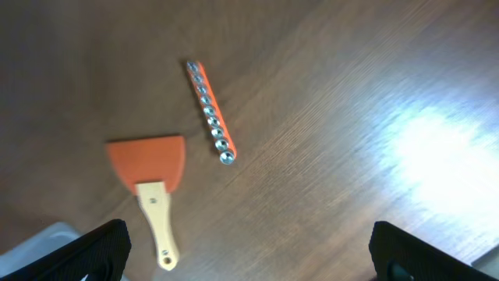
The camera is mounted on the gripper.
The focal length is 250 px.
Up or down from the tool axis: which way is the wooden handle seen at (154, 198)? Down.
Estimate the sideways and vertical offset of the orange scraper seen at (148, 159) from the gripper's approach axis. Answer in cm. Left: 12.3cm; down: 8.1cm.
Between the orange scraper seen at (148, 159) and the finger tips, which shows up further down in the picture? The finger tips.
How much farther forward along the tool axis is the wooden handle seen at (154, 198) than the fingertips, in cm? 18.4cm.
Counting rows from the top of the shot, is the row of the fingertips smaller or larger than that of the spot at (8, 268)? Smaller.
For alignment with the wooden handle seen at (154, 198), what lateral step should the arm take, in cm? Left: 11.7cm.
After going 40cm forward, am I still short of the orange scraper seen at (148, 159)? No.
